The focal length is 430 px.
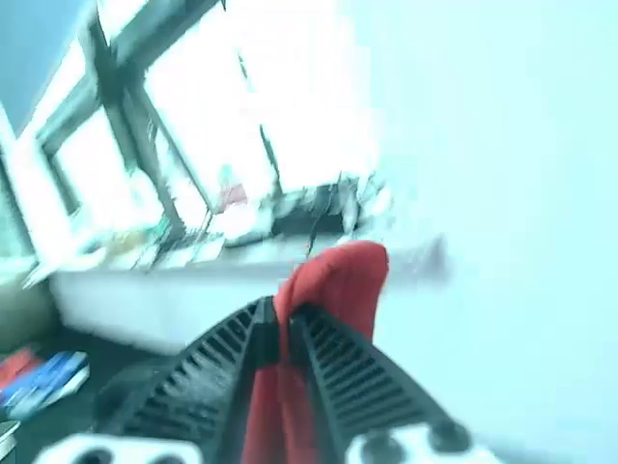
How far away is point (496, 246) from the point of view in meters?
0.483

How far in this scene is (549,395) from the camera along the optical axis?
48.4cm

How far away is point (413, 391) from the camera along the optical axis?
0.089 meters

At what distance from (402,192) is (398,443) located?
19.23 inches

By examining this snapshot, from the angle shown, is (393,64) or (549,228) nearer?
(549,228)

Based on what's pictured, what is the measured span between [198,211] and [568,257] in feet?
2.573

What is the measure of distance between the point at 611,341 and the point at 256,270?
578mm

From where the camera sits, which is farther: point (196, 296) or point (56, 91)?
point (56, 91)

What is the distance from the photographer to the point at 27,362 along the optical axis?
1560 millimetres

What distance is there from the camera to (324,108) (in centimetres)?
65.8

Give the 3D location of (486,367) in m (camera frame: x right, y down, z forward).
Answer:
(0.217, 0.163, 0.531)

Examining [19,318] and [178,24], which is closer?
[178,24]

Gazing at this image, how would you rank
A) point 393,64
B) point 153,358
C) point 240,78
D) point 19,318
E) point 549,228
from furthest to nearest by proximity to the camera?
1. point 19,318
2. point 153,358
3. point 240,78
4. point 393,64
5. point 549,228

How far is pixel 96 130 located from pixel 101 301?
0.595 m

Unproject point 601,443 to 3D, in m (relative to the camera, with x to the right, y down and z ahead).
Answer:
(0.308, 0.220, 0.455)

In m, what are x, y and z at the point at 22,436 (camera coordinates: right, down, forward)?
(-0.660, 0.470, 1.004)

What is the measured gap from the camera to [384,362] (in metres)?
0.099

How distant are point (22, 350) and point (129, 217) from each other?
912 millimetres

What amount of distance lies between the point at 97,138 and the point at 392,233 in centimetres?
106.4

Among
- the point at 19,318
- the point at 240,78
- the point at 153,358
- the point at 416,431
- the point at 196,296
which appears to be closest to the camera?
the point at 416,431

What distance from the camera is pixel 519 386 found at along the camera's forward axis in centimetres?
50.5

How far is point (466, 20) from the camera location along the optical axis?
1.426 feet

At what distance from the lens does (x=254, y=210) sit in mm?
865
